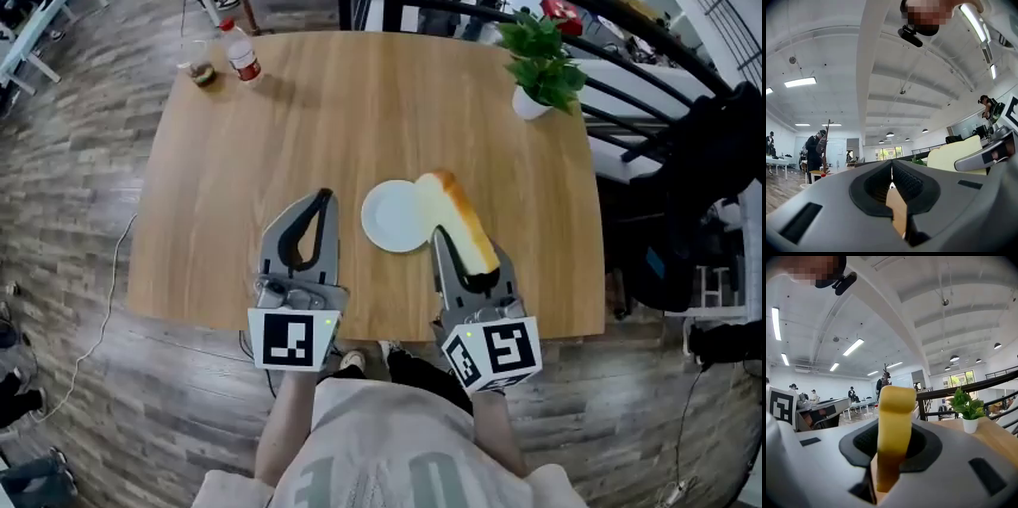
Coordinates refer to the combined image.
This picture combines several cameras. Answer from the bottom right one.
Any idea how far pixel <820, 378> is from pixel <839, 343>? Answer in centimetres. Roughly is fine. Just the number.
321
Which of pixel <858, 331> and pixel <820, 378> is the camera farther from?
pixel <820, 378>
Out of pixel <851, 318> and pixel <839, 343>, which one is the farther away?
pixel <839, 343>
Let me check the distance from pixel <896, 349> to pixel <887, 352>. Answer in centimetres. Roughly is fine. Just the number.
67
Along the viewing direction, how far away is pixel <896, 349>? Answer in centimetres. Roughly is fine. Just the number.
468
